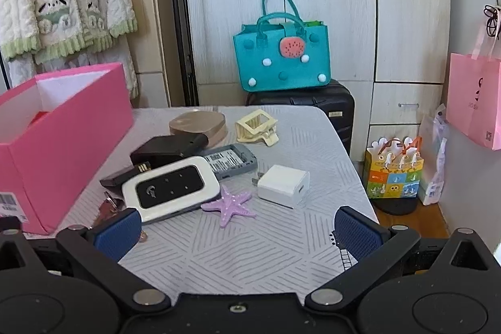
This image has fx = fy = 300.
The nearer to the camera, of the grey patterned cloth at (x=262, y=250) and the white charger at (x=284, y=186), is the grey patterned cloth.
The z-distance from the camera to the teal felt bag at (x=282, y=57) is 89.5 cm.
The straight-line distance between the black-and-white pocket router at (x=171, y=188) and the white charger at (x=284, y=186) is 11.2 cm.
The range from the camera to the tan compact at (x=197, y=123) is 41.5 cm.
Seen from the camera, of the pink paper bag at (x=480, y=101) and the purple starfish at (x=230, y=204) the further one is the pink paper bag.
